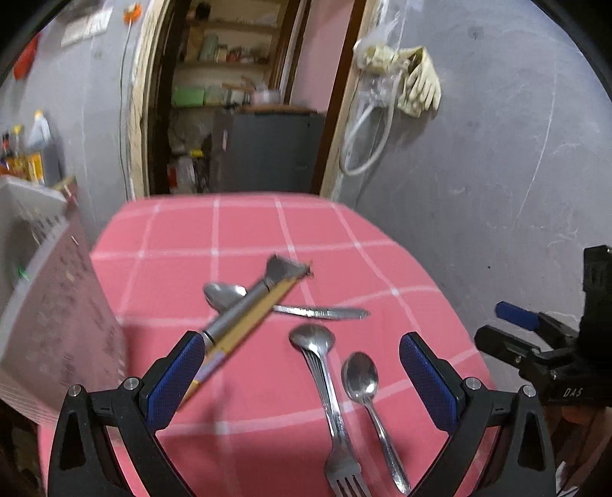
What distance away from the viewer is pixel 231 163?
1012mm

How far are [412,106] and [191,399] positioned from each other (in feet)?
2.71

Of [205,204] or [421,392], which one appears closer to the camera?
[421,392]

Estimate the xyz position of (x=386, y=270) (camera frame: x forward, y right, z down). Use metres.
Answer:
(0.310, 0.115, 0.006)

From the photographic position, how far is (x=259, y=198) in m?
0.40

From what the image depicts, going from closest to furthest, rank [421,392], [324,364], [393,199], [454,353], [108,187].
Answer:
[421,392]
[324,364]
[454,353]
[108,187]
[393,199]

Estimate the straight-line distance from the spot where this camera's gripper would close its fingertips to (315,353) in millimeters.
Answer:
78

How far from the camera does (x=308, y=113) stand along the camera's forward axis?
1012mm

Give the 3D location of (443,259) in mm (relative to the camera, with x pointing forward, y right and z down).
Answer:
(622, 426, -21)

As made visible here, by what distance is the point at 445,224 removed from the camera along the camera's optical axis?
0.60 m

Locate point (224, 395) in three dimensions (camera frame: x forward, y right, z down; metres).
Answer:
(0.157, -0.061, 0.100)

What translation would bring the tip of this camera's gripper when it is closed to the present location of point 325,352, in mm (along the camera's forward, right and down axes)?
(70, 21, 42)

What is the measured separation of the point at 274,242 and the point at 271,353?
0.553 feet

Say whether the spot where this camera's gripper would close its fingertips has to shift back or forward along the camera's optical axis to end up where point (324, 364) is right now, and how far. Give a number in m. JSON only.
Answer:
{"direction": "forward", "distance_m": 0.060}

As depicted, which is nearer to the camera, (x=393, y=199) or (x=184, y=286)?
(x=184, y=286)

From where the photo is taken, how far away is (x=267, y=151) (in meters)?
1.05

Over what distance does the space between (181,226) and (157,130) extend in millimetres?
1250

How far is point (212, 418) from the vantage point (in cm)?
13.8

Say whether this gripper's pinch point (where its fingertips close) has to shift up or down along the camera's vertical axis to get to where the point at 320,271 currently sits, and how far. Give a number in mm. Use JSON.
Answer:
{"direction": "up", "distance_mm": 28}

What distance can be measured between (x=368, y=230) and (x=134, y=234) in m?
0.38

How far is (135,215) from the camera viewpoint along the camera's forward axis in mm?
312

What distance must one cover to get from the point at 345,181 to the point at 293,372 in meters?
0.83

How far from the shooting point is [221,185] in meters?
1.19

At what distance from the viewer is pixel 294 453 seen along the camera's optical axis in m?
0.13

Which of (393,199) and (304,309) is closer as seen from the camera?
(304,309)

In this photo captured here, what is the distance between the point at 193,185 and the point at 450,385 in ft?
5.64

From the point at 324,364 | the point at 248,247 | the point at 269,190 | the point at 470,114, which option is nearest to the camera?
the point at 324,364
